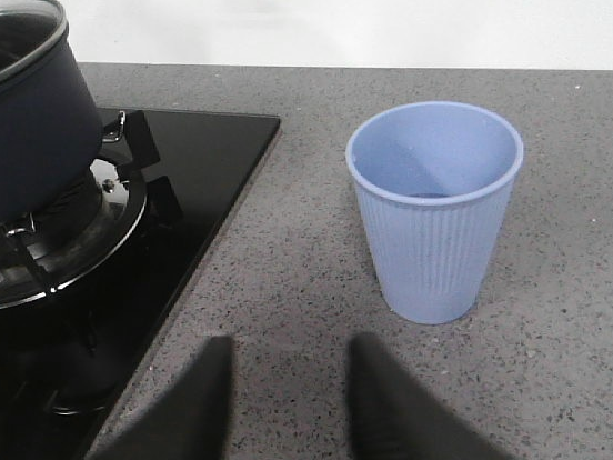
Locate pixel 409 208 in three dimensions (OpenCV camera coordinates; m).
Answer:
(0.046, -0.010, 0.243)

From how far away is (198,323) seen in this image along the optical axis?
1.138 feet

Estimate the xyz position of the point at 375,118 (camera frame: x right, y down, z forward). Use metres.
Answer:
(0.037, -0.060, 0.291)

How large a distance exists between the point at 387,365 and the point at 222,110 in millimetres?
458

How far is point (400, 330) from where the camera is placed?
321 mm

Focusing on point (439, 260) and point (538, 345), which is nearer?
point (439, 260)

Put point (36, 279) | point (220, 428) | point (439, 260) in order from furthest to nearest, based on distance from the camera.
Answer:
point (36, 279) → point (439, 260) → point (220, 428)

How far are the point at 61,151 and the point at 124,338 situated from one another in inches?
4.92

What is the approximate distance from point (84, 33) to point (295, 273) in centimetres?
44.2

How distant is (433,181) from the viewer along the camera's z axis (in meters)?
0.32

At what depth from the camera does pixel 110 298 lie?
0.36 metres

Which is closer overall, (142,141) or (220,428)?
(220,428)

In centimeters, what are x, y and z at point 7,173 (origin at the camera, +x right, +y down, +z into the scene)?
(-17.6, -3.3, 32.0)

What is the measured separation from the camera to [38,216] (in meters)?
0.37

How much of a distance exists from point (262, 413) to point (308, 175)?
0.686ft

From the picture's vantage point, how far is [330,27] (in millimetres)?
542

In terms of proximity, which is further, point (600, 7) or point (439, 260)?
point (600, 7)

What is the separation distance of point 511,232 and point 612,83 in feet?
0.66

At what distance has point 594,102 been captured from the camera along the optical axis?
45.4 cm

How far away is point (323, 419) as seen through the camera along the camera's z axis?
0.29m

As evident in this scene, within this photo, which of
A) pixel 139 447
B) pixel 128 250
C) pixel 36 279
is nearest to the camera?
pixel 139 447

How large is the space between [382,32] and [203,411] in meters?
0.50

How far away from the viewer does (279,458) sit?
27.7 cm
